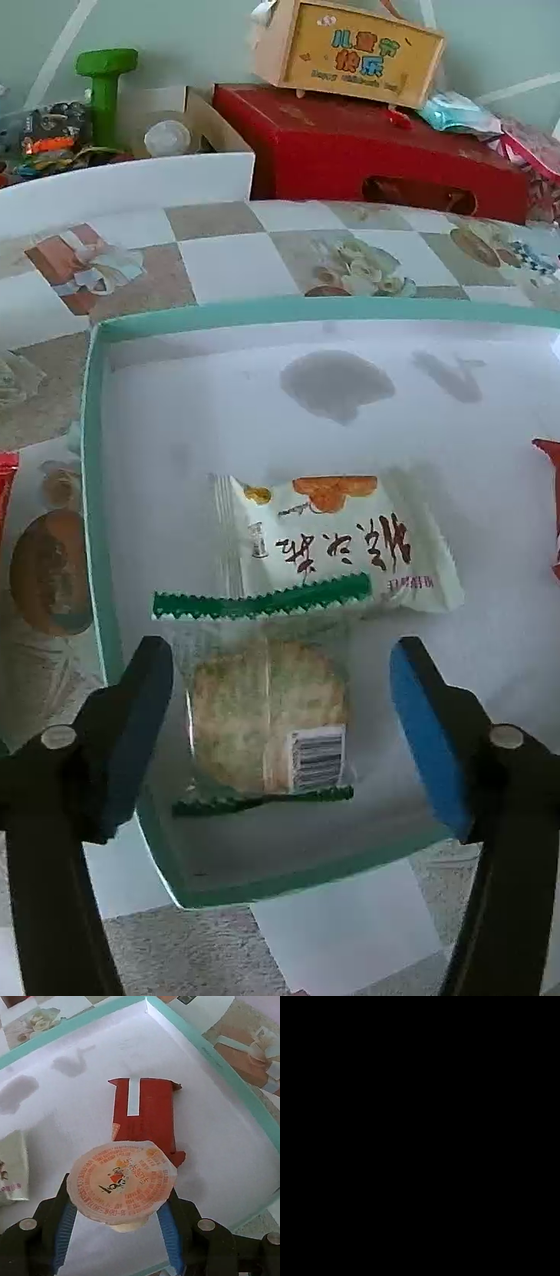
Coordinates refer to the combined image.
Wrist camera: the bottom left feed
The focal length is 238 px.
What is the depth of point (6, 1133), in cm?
21.6
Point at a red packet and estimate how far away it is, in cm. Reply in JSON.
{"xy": [144, 1112], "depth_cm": 16.2}
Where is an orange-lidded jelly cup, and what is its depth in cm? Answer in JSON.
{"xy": [124, 1183], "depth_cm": 10.5}
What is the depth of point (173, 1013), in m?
0.206
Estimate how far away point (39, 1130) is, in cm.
20.9
